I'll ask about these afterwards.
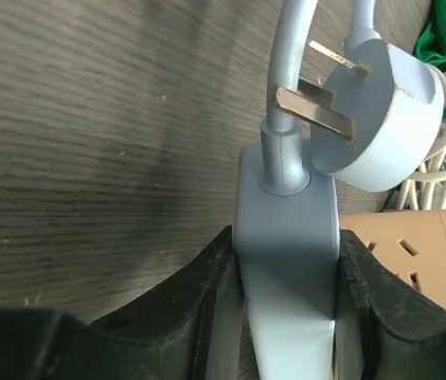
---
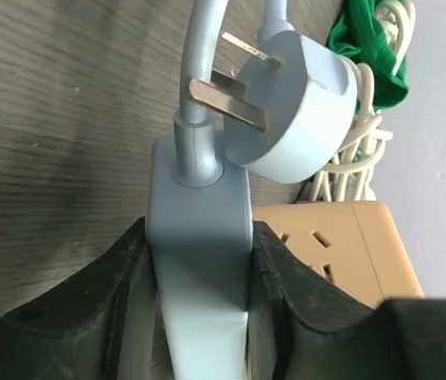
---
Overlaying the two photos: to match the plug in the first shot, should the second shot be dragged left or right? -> right
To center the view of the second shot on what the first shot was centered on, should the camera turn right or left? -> left
